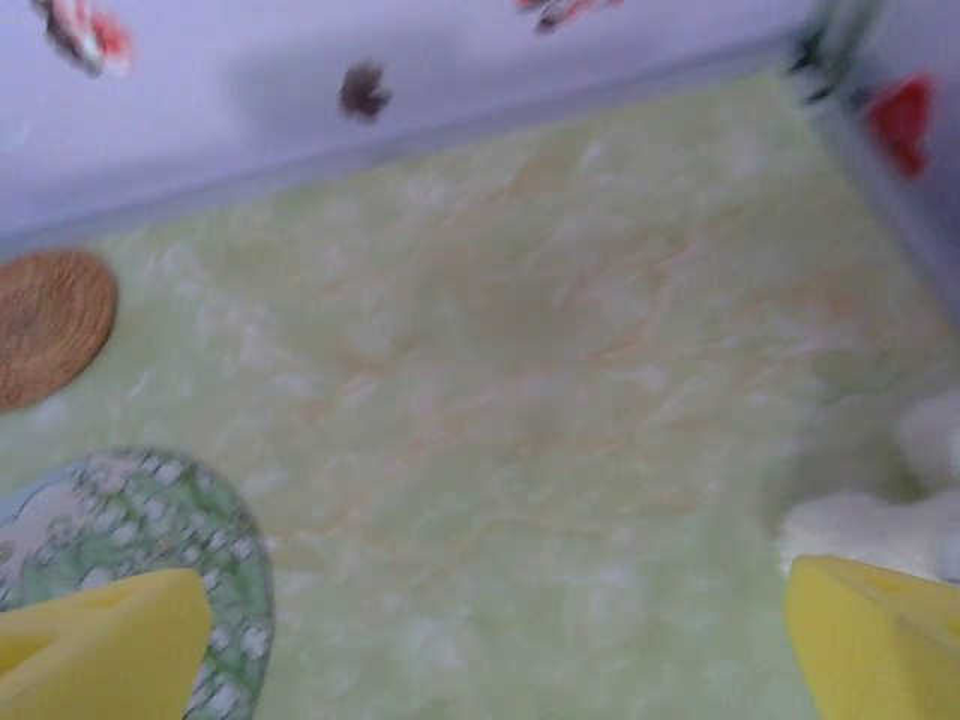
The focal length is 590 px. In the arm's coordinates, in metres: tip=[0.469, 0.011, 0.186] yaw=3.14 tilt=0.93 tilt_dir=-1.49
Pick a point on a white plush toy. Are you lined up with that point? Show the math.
White plush toy: pixel (885, 525)
Going straight down, the gripper lands at: (540, 641)
Gap right in the picture ≈ 0.125 m
Gap up in the picture ≈ 0.031 m
Picture right, in the arm's axes = (cos(yaw), sin(yaw)) = (cos(3.14), sin(3.14)) = (-1.000, 0.002)
Picture up, in the arm's axes = (-sin(yaw), cos(yaw)) = (-0.002, -1.000)
Move = gap right × picture right + gap up × picture up = 0.125 × (-1.000, 0.002) + 0.031 × (-0.002, -1.000) = (-0.125, -0.031) m
Target = tip + move = (0.469, 0.011) + (-0.125, -0.031) = (0.344, -0.020) m
Distance to move = √((-0.125)² + (-0.031)²) = 0.129 m
Lined up (within 0.02 m)? 0.129 ≥ 0.02, so no
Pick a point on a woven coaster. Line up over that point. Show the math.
Woven coaster: pixel (45, 323)
Going straight down, the gripper lands at: (540, 641)
Gap right in the picture ≈ -0.276 m
Gap up in the picture ≈ 0.171 m
Picture right, in the arm's axes = (cos(yaw), sin(yaw)) = (cos(3.14), sin(3.14)) = (-1.000, 0.002)
Picture up, in the arm's axes = (-sin(yaw), cos(yaw)) = (-0.002, -1.000)
Move = gap right × picture right + gap up × picture up = -0.276 × (-1.000, 0.002) + 0.171 × (-0.002, -1.000) = (0.276, -0.172) m
Target = tip + move = (0.469, 0.011) + (0.276, -0.172) = (0.745, -0.161) m
Distance to move = √(0.276² + (-0.172)²) = 0.325 m
Lined up before moving (within 0.02 m)? 0.325 ≥ 0.02, so no
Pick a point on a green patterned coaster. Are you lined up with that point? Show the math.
Green patterned coaster: pixel (135, 555)
Going straight down, the gripper lands at: (540, 641)
Gap right in the picture ≈ -0.189 m
Gap up in the picture ≈ 0.040 m
Picture right, in the arm's axes = (cos(yaw), sin(yaw)) = (cos(3.14), sin(3.14)) = (-1.000, 0.002)
Picture up, in the arm's axes = (-sin(yaw), cos(yaw)) = (-0.002, -1.000)
Move = gap right × picture right + gap up × picture up = -0.189 × (-1.000, 0.002) + 0.040 × (-0.002, -1.000) = (0.189, -0.040) m
Target = tip + move = (0.469, 0.011) + (0.189, -0.040) = (0.658, -0.029) m
Distance to move = √(0.189² + (-0.040)²) = 0.193 m
Lined up (within 0.02 m)? 0.193 ≥ 0.02, so no
